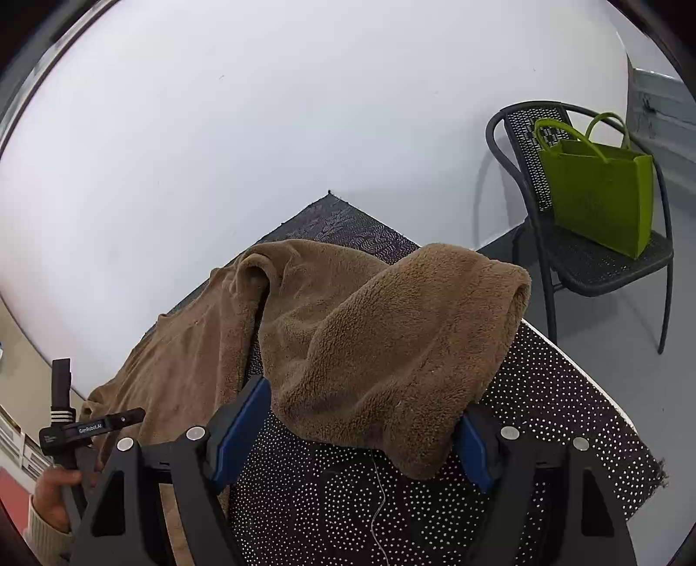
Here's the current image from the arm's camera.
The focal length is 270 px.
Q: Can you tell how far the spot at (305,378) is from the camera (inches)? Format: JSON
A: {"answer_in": 5.7}
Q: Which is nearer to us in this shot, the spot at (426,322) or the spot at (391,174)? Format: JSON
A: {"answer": "spot at (426,322)"}
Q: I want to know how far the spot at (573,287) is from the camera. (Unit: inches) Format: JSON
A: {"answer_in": 16.9}
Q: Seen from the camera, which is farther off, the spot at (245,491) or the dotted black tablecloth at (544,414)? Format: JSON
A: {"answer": "spot at (245,491)"}
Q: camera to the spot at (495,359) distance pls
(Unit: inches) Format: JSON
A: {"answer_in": 4.0}
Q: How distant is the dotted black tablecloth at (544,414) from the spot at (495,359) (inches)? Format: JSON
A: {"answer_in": 1.6}
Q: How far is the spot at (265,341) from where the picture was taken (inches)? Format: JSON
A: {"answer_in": 9.4}
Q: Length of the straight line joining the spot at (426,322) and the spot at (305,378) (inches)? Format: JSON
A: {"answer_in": 2.9}
